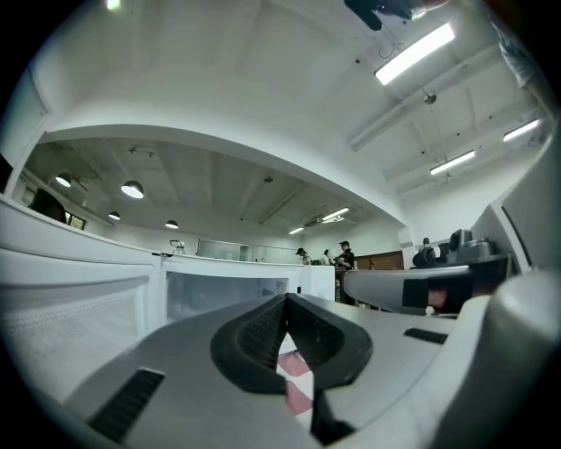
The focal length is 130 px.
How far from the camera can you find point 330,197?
4342 mm

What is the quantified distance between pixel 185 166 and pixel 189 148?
67.8 cm

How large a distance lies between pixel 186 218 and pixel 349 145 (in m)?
6.087

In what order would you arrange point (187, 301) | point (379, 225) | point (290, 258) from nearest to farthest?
point (187, 301) → point (379, 225) → point (290, 258)

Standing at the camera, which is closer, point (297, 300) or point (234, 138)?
point (297, 300)

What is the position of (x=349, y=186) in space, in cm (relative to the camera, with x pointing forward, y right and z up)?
(195.4, 106.2, 65.0)

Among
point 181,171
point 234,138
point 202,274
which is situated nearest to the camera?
point 202,274

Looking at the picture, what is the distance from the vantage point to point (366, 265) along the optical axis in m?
4.083

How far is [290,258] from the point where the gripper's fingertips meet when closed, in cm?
651.3

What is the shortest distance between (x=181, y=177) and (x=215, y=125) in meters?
3.194

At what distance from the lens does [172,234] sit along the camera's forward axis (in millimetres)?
4397

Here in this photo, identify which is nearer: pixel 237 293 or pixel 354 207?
pixel 237 293

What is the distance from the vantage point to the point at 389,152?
236.3cm

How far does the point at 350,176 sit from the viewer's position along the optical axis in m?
2.087

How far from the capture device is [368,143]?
2.279 meters

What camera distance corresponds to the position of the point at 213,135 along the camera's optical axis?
109.2cm

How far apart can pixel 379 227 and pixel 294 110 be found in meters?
4.356

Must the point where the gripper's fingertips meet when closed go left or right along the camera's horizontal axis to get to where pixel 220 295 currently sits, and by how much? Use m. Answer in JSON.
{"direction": "left", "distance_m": 0.249}

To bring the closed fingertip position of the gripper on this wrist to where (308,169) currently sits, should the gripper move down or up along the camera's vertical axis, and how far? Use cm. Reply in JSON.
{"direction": "up", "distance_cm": 77.6}

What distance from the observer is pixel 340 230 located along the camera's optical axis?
17.233ft

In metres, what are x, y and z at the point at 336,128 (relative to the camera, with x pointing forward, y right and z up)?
(2.204, 1.064, 1.981)

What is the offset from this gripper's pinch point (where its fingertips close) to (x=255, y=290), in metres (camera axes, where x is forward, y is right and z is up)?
(0.400, -0.122, -0.212)

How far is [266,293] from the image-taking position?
1.406 ft

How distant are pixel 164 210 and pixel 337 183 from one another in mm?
6240

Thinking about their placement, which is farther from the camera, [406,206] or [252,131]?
[406,206]

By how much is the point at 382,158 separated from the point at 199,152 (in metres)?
4.397

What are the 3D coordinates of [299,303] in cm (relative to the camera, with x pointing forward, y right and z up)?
(8.9, 1.2, -5.7)
